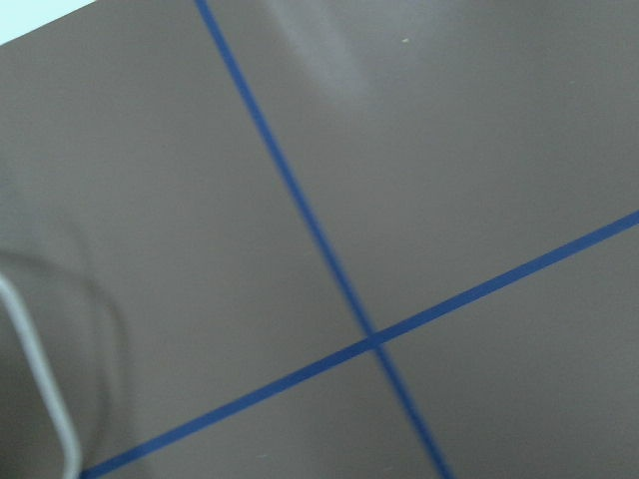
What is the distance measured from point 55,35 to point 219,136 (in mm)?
188

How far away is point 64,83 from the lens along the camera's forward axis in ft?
1.40

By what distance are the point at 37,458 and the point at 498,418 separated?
382mm

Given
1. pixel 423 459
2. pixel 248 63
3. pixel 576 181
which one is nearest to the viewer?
pixel 423 459

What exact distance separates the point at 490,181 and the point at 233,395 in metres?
0.28

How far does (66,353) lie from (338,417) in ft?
0.78

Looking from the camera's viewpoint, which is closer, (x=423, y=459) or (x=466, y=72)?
(x=423, y=459)

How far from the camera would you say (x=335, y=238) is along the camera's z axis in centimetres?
39.7

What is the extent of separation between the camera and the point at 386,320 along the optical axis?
0.39m

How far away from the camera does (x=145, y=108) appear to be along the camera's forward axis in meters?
0.42

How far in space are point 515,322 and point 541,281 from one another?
4.1cm

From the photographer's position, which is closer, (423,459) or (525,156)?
(423,459)

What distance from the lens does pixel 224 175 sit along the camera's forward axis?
0.41 meters

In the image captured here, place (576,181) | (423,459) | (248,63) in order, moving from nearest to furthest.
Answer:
1. (423,459)
2. (576,181)
3. (248,63)

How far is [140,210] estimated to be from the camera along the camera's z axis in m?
0.41

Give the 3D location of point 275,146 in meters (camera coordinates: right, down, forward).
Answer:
(-0.039, -0.084, 0.409)

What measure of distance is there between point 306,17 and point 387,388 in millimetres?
336

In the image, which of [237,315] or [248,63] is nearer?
[237,315]

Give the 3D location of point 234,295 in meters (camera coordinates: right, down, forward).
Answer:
(-0.073, 0.046, 0.394)

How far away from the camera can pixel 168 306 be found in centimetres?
39.6

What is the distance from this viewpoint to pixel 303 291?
0.39 metres

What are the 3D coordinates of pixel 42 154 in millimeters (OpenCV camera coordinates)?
(-251, -79, 418)

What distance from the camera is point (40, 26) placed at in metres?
0.43
